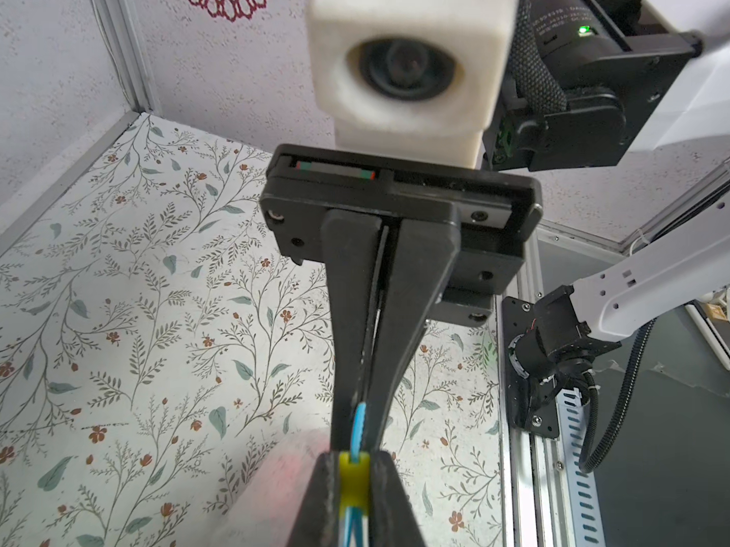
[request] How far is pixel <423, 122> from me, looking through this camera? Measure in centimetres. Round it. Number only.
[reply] 8
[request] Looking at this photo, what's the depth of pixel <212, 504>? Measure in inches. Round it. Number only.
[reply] 14
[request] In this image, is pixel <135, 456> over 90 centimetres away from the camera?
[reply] no
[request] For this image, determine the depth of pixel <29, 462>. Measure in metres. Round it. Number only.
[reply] 0.34
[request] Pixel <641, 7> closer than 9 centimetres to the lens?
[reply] no
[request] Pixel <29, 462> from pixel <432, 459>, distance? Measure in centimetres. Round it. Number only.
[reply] 44
